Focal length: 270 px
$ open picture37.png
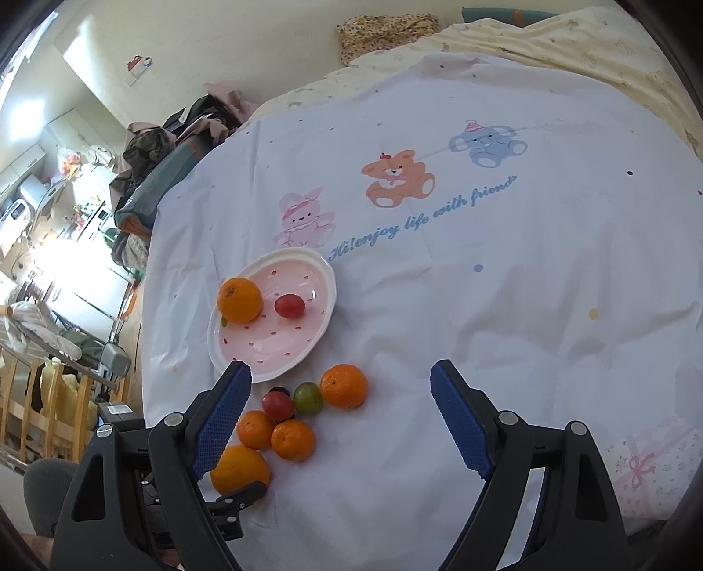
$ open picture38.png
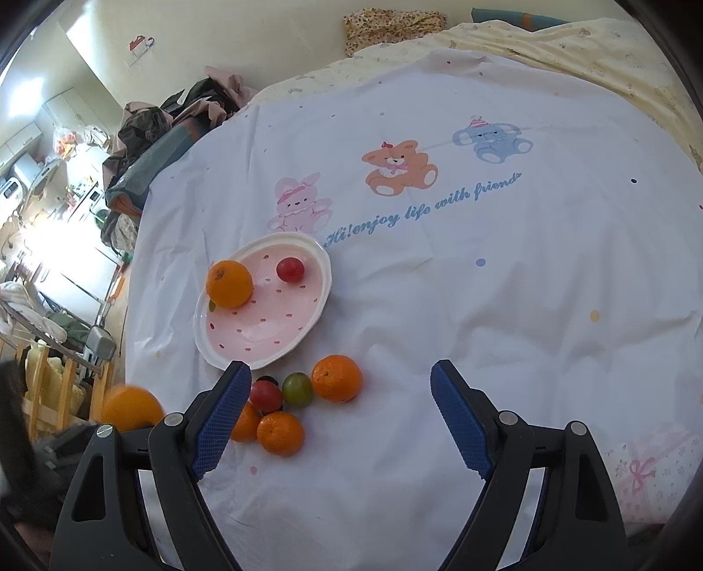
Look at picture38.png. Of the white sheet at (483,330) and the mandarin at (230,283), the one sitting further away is the mandarin.
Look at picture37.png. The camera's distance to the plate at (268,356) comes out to 322 millimetres.
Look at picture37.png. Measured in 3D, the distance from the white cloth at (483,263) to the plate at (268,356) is 271 millimetres.
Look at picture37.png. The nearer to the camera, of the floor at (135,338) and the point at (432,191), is the point at (432,191).
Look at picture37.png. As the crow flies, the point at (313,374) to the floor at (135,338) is 2040 millimetres.
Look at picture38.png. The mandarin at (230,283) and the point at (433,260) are 240 millimetres apart.
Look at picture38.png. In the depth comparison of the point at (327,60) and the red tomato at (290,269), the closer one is the red tomato at (290,269).
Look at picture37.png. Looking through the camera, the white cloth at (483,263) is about 251 millimetres away.
